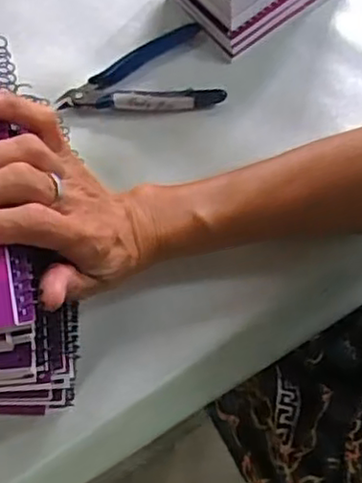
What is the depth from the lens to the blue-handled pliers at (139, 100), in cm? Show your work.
Opposite edges: (61, 96), (191, 42)
True span across the view: about 10.2 cm
Apparent span = sqrt((191 - 61)^2 + (96 - 42)^2) = 141 px
Focal length: about 650 px
Depth = focal length * true span / apparent span = 650 * 10.2 / 141 = 47.0 cm
